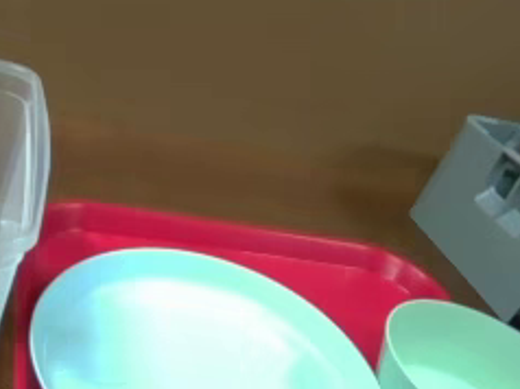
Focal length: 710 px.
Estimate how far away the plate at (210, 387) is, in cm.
37.2
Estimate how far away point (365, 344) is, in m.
0.444
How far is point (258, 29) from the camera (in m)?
0.612
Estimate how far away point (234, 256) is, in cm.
48.9
